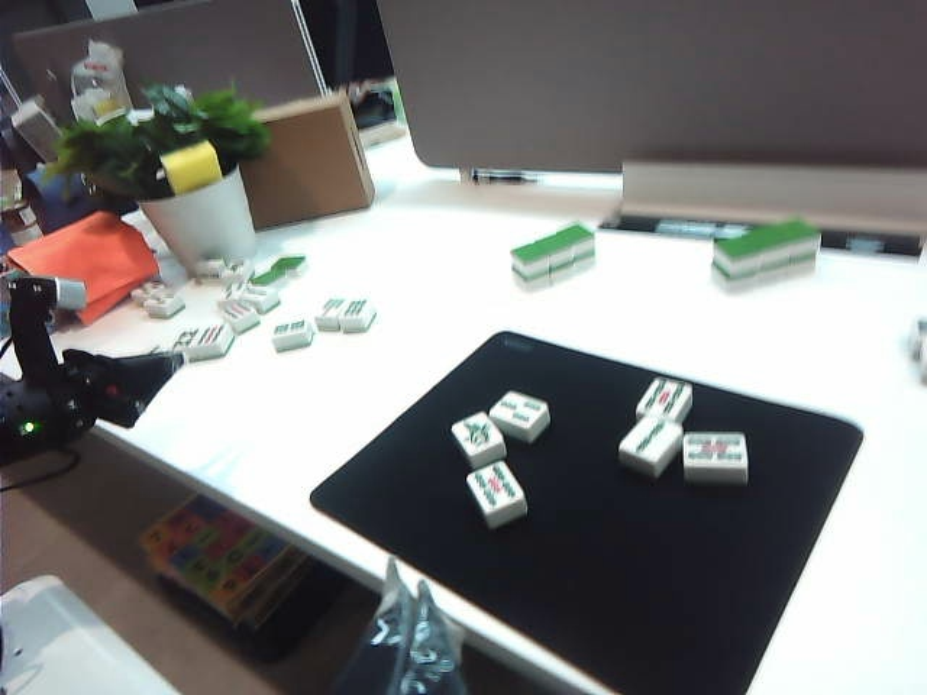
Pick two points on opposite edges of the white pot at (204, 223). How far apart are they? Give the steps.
True span ≈ 13.0 cm
Edges: (165, 240), (248, 210)
Span in the image = √((248 - 165)² + (240 - 210)²) = 88 px
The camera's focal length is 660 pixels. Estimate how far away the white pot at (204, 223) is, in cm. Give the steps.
Depth = focal length × true span / span in the image = 660 × 13.0 / 88 = 97.5 cm
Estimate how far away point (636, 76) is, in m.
0.872
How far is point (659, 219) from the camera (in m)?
0.890
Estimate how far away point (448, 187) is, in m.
1.157
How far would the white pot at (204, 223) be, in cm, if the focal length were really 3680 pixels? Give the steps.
Depth = focal length × true span / span in the image = 3680 × 13.0 / 88 = 543.6 cm
